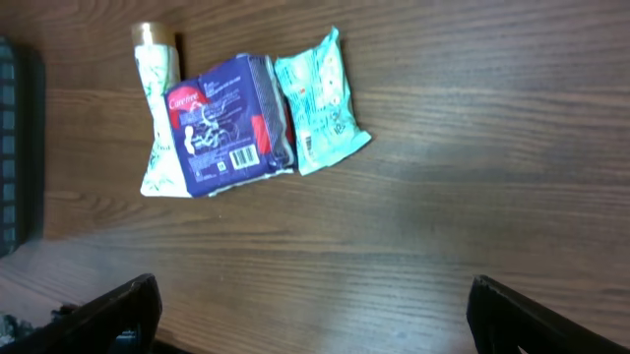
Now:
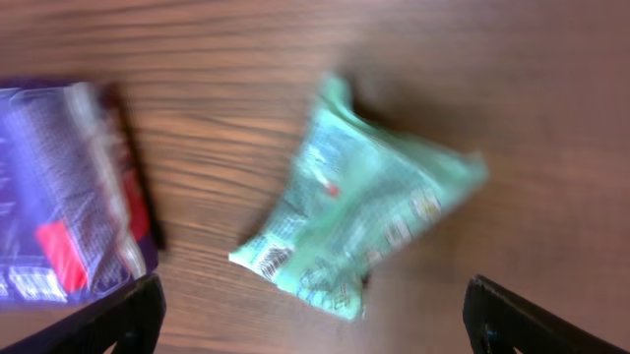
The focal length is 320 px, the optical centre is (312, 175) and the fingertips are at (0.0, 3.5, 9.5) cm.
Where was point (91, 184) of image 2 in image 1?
[274, 101]
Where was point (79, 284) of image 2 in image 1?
[266, 150]
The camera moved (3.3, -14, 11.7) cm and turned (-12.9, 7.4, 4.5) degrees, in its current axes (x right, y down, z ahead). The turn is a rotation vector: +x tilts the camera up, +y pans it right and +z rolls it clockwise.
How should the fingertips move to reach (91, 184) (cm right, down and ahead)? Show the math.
Same point in image 1: (274, 101)
Lens distortion: small
Corrected for the turn = (274, 101) rotated by (12.9, -7.4, -4.5) degrees = (217, 22)
Shift in y = 22 - 184 = -162 px
Pixels from centre = 22 - 175 = -153 px
Depth = (focal length · move down - pixels from centre · move ahead) / shift = (320 · (-14) - (-153) · 11.7) / (-162) = (-4480 - (-1790.1)) / (-162) = -2689.9 / (-162) = 16.6 cm
Right of the camera = (x - centre x) · depth / focal length = (91 - 312) · 16.6 / 320 = -11.5 cm
Down from the camera = (y - centre y) · depth / focal length = (184 - 175) · 16.6 / 320 = 0.5 cm
From the fingertips = (right, down, depth) - fingertips = (-11.5, 0.5, 16.6) - (0.0, 3.5, 9.5) = (-11.5, -3.0, 7.1) cm
If I closed now, would that point be between the fingertips? no
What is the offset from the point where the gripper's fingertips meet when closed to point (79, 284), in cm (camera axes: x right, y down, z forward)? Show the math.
Same point in image 1: (266, 150)
Lens distortion: small
Corrected for the turn = (266, 150) rotated by (12.9, -7.4, -4.5) degrees = (215, 79)
Shift in y = 79 - 284 = -205 px
Pixels from centre = 79 - 175 = -96 px
Depth = (focal length · move down - pixels from centre · move ahead) / shift = (320 · (-14) - (-96) · 11.7) / (-205) = (-4480 - (-1123.2)) / (-205) = -3356.8 / (-205) = 16.4 cm
Right of the camera ≈ -12.1 cm
Down from the camera ≈ 5.7 cm
From the fingertips = (right, down, depth) - fingertips = (-12.1, 5.7, 16.4) - (0.0, 3.5, 9.5) = (-12.1, 2.2, 6.9) cm
If I closed now, would that point be between the fingertips? no
